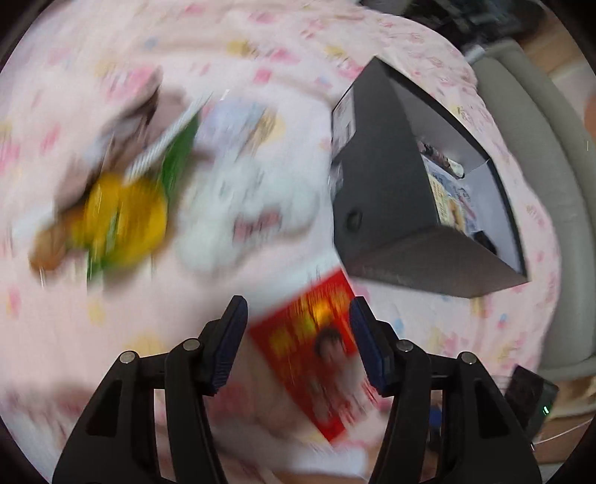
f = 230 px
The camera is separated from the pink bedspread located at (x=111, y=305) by 10.2 cm.
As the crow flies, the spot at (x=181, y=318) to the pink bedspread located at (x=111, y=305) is 4.8 cm.
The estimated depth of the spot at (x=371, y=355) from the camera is 7.8 cm.
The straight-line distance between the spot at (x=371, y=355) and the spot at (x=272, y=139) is 18.0 cm.
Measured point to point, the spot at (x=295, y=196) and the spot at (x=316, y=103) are 13.6 cm apart.
